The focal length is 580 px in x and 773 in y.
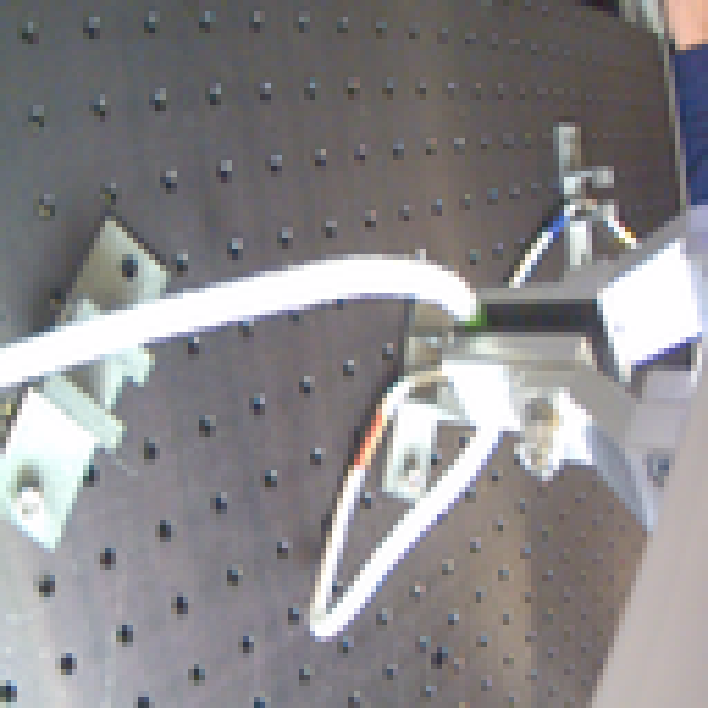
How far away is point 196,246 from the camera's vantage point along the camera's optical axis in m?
0.22

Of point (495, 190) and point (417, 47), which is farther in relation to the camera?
point (495, 190)

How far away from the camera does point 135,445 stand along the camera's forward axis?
208mm

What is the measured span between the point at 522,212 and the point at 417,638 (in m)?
0.21

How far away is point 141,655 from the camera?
20.7cm

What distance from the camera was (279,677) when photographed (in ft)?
0.81

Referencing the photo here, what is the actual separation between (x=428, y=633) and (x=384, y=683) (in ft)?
0.11

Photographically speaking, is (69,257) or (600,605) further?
(600,605)

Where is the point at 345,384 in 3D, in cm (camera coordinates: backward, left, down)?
(-27.0, 0.2, 1.1)

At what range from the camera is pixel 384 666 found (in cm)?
28.6

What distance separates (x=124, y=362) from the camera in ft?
0.59

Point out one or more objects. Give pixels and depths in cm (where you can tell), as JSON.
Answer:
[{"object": "cable", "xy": [251, 301]}, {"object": "clip", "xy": [107, 290], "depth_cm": 20.0}]

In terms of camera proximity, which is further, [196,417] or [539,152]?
[539,152]

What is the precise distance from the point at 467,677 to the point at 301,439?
16.6 cm

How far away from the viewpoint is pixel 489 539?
33.7 cm

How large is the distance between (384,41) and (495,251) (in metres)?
0.12

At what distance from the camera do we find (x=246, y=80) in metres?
0.24

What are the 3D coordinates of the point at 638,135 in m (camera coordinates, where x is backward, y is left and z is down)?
(-0.482, -0.269, -0.151)
